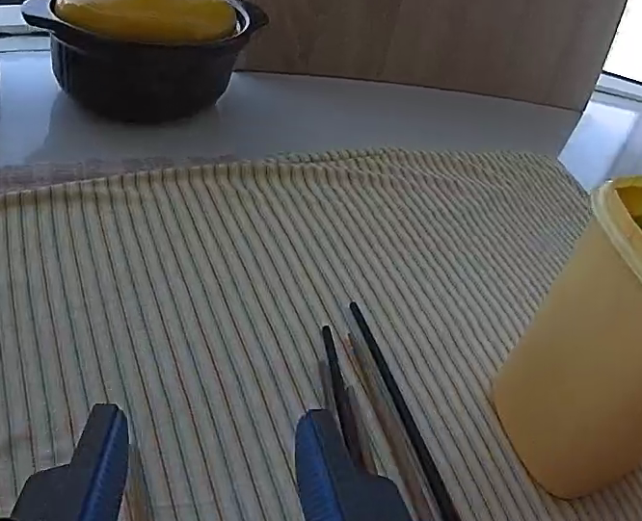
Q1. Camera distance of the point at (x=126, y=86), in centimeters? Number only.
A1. 40.3

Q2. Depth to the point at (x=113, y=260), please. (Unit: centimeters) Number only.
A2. 31.7

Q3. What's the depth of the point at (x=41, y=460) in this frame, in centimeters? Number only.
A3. 22.0

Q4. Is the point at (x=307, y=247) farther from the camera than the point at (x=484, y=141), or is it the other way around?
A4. point at (x=484, y=141)

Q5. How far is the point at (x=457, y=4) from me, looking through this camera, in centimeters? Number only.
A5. 60.2

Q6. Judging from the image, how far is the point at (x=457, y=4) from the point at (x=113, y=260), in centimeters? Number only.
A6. 48.4

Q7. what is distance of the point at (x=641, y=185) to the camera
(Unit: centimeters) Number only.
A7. 27.8

